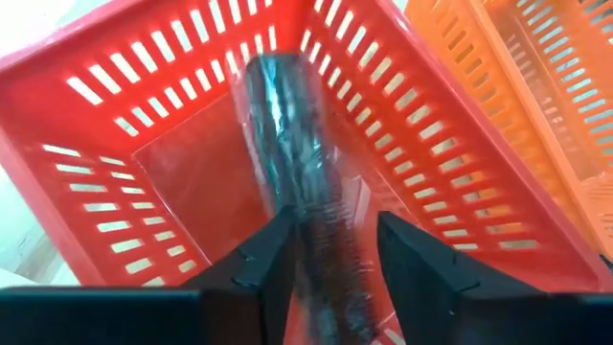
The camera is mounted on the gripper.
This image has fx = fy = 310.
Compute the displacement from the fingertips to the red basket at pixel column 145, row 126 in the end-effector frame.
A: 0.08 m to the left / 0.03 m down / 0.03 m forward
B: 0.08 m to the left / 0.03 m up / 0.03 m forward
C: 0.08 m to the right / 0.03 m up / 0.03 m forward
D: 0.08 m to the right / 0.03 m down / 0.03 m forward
B

